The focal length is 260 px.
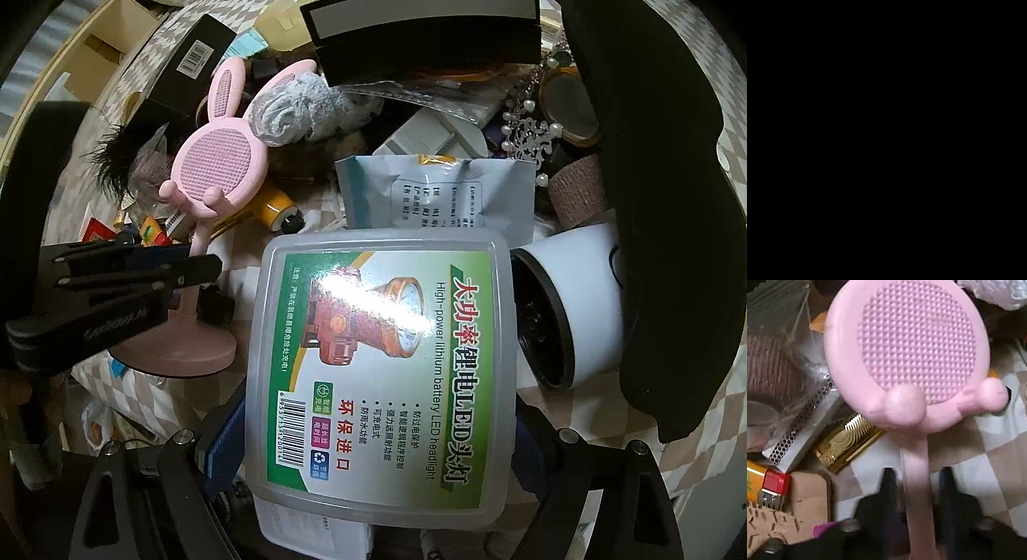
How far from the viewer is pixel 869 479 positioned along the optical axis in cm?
14.4

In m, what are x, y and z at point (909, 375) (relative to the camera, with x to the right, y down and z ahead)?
(0.008, -0.016, 0.093)

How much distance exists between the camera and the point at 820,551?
6.8 centimetres

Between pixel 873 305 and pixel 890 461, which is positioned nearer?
pixel 873 305

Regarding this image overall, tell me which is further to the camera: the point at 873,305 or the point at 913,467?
the point at 913,467

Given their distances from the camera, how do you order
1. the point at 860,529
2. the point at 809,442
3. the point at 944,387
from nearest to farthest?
1. the point at 860,529
2. the point at 944,387
3. the point at 809,442

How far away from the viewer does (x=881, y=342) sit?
0.290ft

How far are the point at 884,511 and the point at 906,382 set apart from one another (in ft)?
0.154

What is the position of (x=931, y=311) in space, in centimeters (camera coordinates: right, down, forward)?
(1.7, -4.3, 9.5)

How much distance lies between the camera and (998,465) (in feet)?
0.483

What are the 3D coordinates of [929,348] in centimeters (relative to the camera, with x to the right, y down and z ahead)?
(1.6, -2.8, 9.6)

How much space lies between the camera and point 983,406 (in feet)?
0.303

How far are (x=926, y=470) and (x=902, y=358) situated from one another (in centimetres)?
5.1

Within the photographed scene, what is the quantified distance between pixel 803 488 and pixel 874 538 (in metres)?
0.075

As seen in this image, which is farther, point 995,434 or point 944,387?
point 995,434

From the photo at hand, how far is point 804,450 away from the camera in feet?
0.452

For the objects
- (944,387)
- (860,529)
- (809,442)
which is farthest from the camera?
(809,442)

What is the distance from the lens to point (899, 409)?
8.2 centimetres

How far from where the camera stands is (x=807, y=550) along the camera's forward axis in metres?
0.069

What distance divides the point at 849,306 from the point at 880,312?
0.012 metres

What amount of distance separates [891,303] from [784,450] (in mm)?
97

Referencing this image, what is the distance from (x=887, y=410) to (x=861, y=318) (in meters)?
0.033

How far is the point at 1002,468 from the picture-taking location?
147 mm
